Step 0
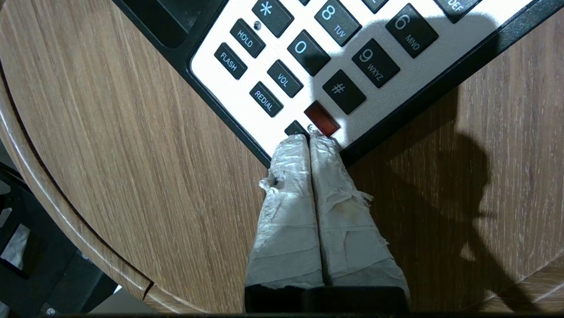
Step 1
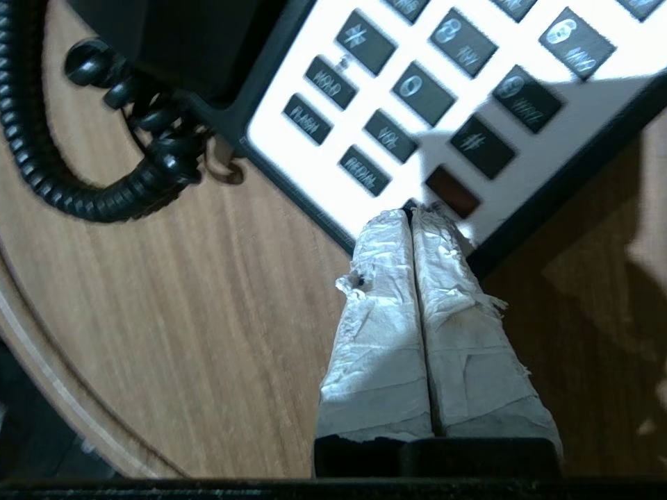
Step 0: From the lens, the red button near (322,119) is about 12.0 centimeters away.
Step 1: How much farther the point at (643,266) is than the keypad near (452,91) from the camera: 2.7 centimeters.
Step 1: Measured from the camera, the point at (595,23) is 9.1 centimeters away.
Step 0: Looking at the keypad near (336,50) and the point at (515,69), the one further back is the point at (515,69).
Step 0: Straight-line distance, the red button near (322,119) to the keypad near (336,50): 2.6 centimeters.
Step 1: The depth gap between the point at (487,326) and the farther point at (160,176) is 9.1 centimeters.
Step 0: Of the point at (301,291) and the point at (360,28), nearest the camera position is the point at (301,291).
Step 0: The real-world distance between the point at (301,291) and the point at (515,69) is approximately 13.4 centimeters.
